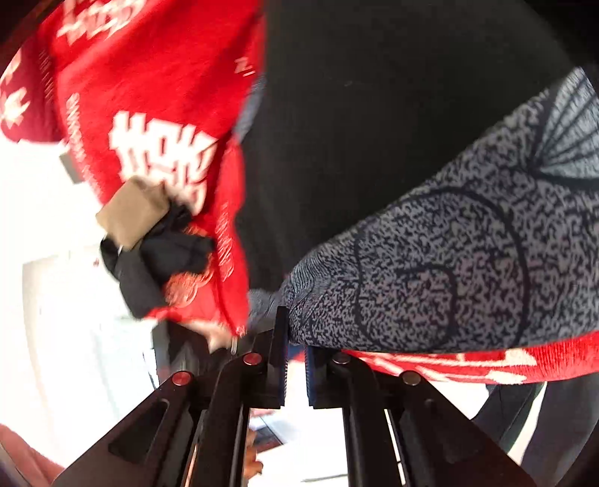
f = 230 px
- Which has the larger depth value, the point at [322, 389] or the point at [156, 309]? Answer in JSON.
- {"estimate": "point at [156, 309]"}
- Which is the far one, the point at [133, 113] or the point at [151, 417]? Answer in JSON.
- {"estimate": "point at [133, 113]"}
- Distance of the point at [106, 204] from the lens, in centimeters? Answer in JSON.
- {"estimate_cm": 63.1}
